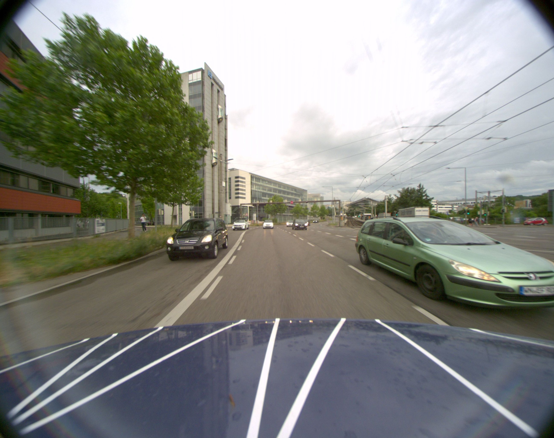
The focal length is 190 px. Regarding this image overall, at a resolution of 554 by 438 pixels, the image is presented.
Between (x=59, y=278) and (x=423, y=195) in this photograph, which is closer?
(x=59, y=278)

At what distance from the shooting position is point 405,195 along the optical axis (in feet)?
230

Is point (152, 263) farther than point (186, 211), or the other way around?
point (186, 211)

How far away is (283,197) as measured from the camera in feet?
220

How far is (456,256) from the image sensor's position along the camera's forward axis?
397 centimetres

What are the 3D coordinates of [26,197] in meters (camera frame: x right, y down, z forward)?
(-25.21, -2.41, 19.49)

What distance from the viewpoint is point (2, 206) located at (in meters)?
16.9

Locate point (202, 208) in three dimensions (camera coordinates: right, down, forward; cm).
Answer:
(-2045, -333, 5266)

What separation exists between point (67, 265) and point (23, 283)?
1.08m

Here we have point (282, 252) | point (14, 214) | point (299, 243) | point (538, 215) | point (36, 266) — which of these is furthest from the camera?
point (538, 215)

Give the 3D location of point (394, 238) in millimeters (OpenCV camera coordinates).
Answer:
(3687, 548, 6151)

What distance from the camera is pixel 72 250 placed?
8.50 meters

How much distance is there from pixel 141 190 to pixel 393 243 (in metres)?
14.3

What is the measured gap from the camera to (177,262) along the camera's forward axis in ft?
25.2

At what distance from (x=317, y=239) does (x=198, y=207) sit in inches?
1806

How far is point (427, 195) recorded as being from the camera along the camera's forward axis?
196 ft

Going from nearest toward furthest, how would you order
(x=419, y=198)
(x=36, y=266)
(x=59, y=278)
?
(x=59, y=278)
(x=36, y=266)
(x=419, y=198)

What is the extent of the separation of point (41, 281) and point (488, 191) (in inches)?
2813

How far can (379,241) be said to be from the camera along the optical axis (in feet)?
18.5

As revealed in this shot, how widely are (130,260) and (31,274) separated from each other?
243 centimetres

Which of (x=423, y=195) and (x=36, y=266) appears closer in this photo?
(x=36, y=266)

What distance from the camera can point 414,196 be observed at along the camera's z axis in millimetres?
68107

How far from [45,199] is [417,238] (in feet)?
114
